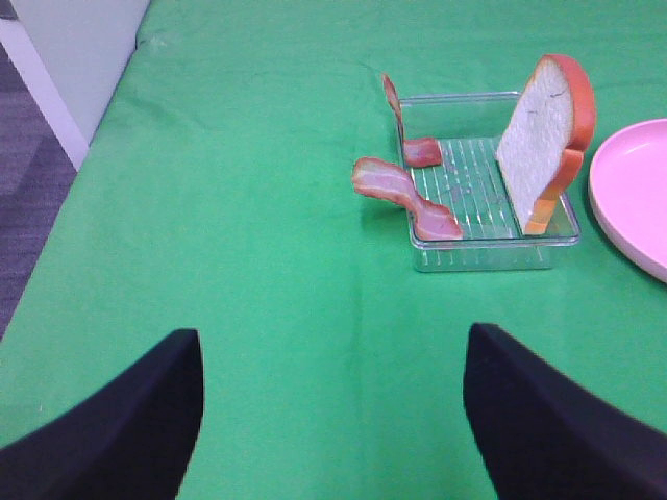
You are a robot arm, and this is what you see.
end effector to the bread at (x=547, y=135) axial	0.314 metres
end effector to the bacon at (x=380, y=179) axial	0.309 metres
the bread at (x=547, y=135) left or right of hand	Right
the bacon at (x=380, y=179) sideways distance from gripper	0.045 metres right
